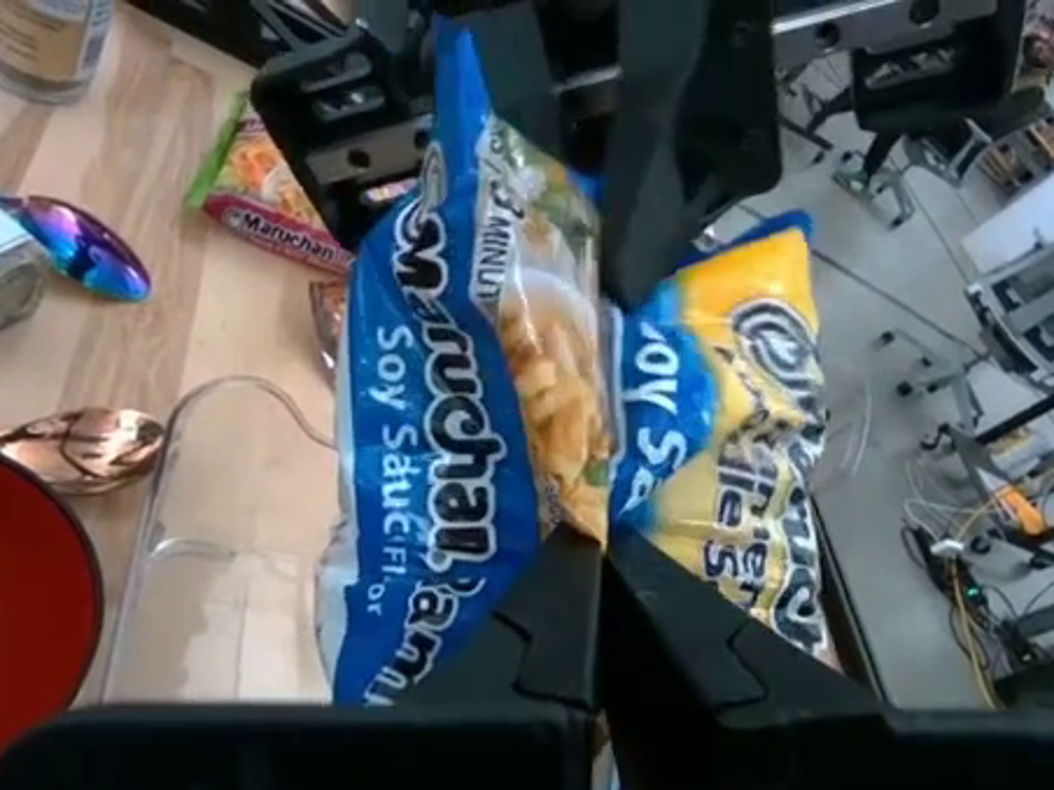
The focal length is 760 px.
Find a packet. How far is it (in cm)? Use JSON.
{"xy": [472, 422], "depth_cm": 11.3}
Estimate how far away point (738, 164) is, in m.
0.180
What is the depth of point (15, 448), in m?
0.294
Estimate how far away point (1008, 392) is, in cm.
369.3
